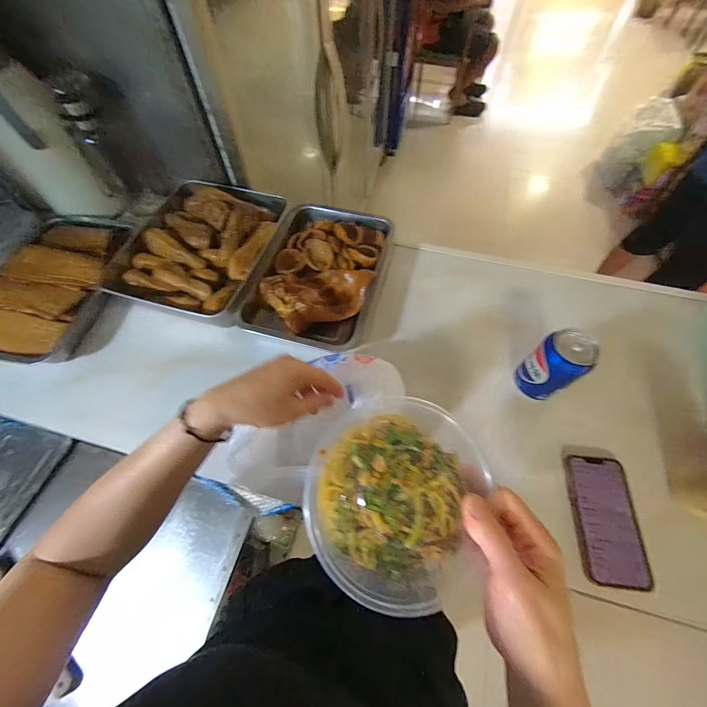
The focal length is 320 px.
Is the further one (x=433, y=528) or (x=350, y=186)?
(x=350, y=186)

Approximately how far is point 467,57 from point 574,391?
2.591m

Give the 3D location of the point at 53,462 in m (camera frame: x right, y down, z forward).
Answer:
(-0.617, 0.223, 0.661)

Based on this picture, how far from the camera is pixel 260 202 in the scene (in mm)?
630

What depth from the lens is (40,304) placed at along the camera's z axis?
1.734 ft

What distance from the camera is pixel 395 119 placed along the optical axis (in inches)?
79.18

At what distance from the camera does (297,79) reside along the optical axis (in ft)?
2.945

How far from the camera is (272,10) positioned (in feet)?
2.492

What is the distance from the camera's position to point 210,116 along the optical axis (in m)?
0.552

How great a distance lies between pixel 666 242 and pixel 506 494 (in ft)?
5.165

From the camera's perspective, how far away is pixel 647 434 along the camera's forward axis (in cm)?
45.8

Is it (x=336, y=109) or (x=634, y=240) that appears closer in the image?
(x=336, y=109)

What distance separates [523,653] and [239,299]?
1.675ft

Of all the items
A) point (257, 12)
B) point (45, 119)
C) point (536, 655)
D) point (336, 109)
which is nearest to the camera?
point (536, 655)

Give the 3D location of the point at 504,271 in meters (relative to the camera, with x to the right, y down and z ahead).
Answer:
(0.265, -0.145, 0.566)

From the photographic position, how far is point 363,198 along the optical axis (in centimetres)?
167.4

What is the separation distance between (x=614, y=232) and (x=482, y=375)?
2029mm

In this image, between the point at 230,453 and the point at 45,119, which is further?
the point at 45,119

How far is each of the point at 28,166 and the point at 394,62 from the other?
1847 mm

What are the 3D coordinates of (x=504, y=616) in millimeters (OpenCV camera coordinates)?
(93, 163, 199)

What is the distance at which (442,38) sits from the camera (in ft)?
6.736

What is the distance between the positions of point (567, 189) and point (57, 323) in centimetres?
287.8

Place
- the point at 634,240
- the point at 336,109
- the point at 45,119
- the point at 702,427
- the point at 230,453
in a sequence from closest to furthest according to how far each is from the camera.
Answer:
the point at 230,453
the point at 702,427
the point at 45,119
the point at 336,109
the point at 634,240
